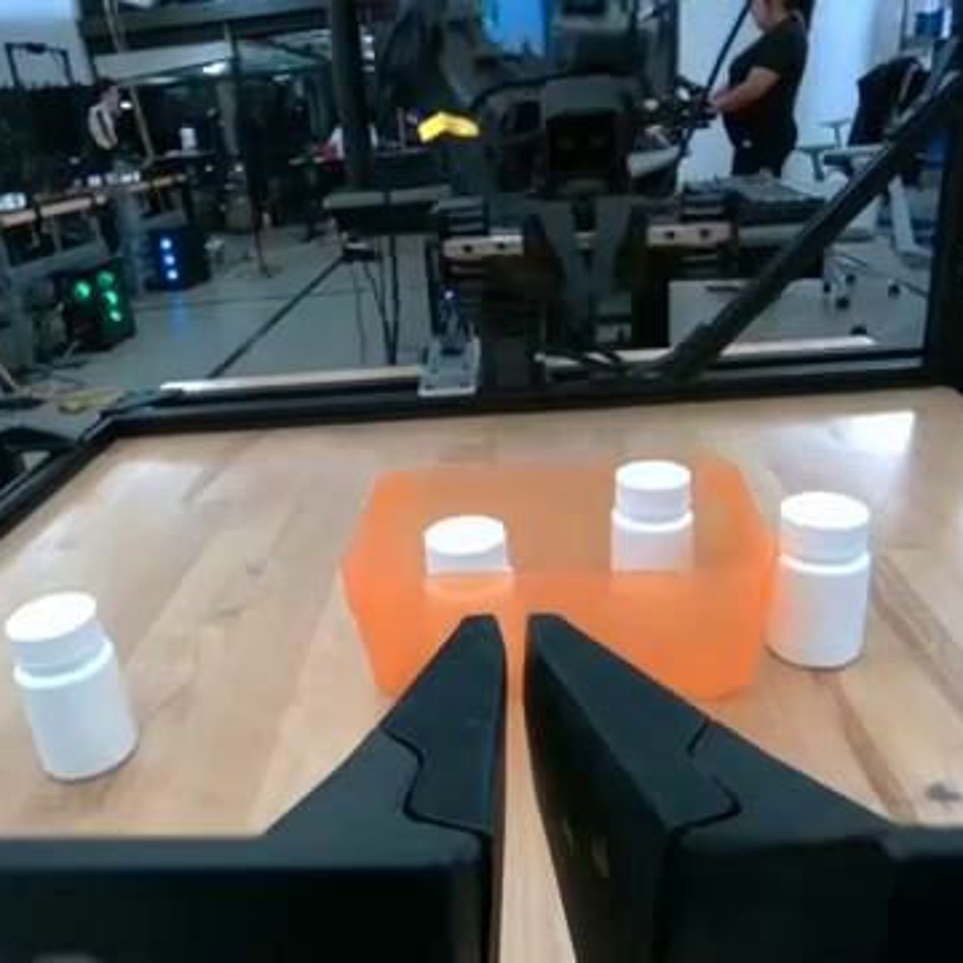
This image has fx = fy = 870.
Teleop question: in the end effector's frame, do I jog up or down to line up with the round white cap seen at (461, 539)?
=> Down
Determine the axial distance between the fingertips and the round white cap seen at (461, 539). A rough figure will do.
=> Approx. 0.25 metres
